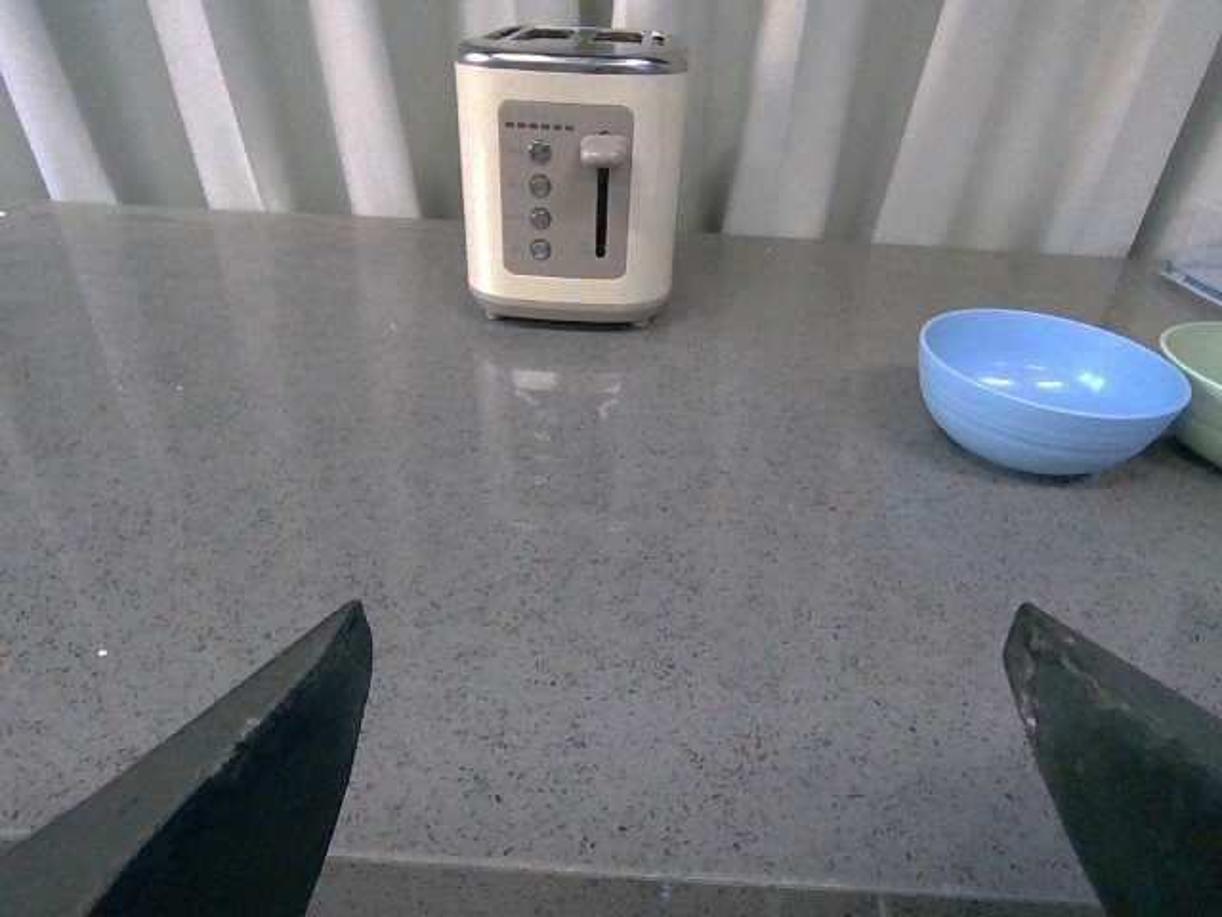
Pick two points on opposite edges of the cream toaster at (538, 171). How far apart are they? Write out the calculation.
Actual size: about 14.1 cm
Edges: (463, 168), (679, 178)
Size in the image = sqrt((679 - 463)^2 + (178 - 168)^2) = 216 px
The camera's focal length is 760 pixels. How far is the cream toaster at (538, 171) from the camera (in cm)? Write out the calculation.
Distance from the camera = focal length * actual size / size in the image = 760 * 14.1 / 216 = 49.6 cm
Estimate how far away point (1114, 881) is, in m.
0.08
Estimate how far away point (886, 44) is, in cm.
69.9
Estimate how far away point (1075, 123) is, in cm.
72.9
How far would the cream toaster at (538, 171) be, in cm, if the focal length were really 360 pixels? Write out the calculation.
Distance from the camera = focal length * actual size / size in the image = 360 * 14.1 / 216 = 23.5 cm
